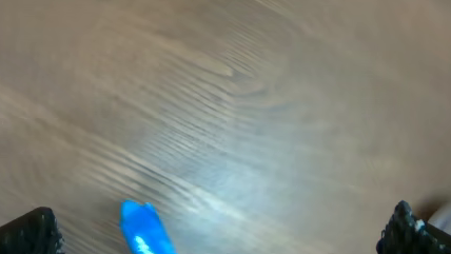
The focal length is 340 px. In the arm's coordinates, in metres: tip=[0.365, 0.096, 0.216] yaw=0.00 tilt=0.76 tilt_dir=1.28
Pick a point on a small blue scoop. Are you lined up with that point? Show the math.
Small blue scoop: pixel (145, 235)
Spot straight below the gripper: (158, 207)
Error right in the image ~ -0.012 m
Error up in the image ~ -0.020 m
Image right, in the arm's axes = (cos(yaw), sin(yaw)) = (cos(0.00), sin(0.00)) = (1.000, 0.000)
Image up, in the arm's axes = (-sin(yaw), cos(yaw)) = (0.000, 1.000)
Move = error right * image right + error up * image up = -0.012 * (1.000, 0.000) + (-0.020) * (0.000, 1.000) = (-0.012, -0.020) m
New position = tip + move = (0.365, 0.096) + (-0.012, -0.020) = (0.353, 0.076) m
Length of the move = sqrt((-0.012)**2 + (-0.020)**2) = 0.023 m
Lined up (within 0.02 m)? 0.023 >= 0.02, so no
